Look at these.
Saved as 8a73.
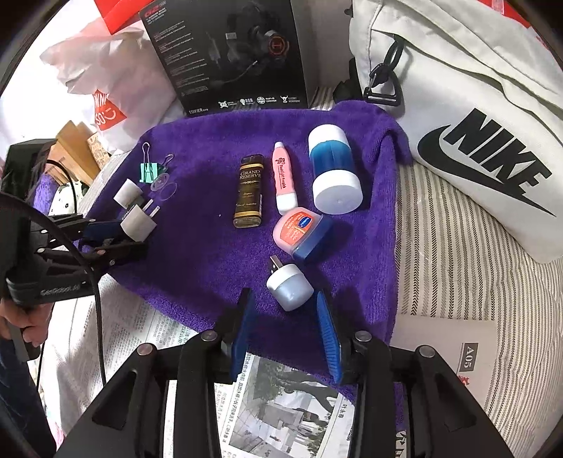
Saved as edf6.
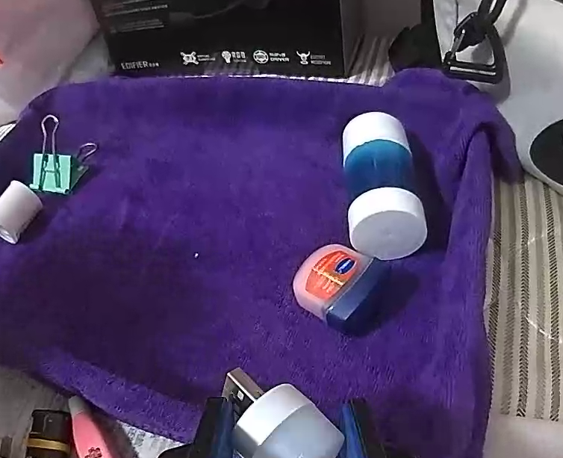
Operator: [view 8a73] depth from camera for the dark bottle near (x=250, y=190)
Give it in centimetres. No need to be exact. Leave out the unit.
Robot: 18
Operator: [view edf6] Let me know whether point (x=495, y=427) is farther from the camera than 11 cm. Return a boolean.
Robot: True
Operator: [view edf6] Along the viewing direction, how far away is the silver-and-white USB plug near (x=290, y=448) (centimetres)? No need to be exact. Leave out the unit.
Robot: 10
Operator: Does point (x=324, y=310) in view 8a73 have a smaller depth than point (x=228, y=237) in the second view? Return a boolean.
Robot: True
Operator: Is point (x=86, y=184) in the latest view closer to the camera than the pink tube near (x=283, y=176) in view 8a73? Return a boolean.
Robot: False
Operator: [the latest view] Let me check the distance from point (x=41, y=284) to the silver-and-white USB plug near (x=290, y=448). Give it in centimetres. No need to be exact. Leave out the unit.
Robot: 20
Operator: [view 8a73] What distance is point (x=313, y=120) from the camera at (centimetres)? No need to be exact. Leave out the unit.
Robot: 19
